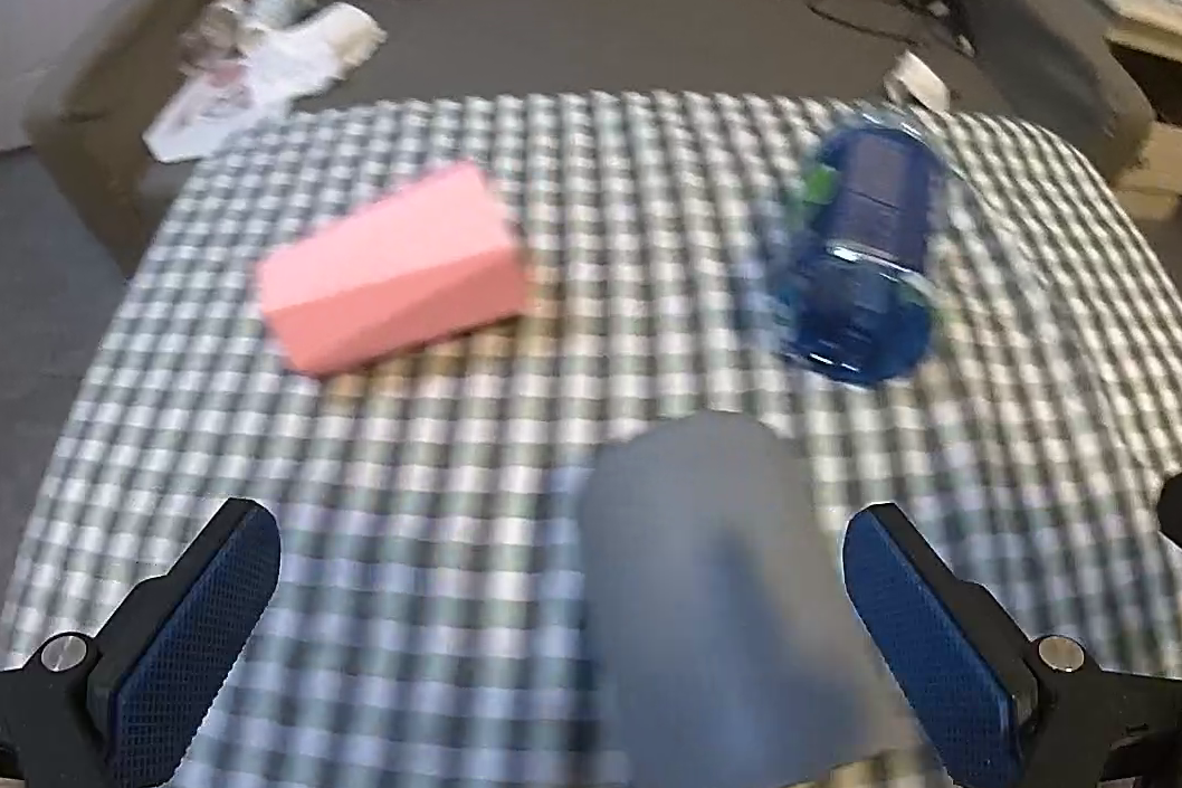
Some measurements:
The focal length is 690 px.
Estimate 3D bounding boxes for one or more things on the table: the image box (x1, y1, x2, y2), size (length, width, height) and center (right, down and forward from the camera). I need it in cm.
1. blue plastic bottle: [775, 108, 946, 386]; [9.5, 6.1, 6.5]; [11.1, -5.8, 26.3] cm
2. pink box: [256, 163, 527, 377]; [9.6, 3.8, 6.1]; [-7.5, -3.7, 25.1] cm

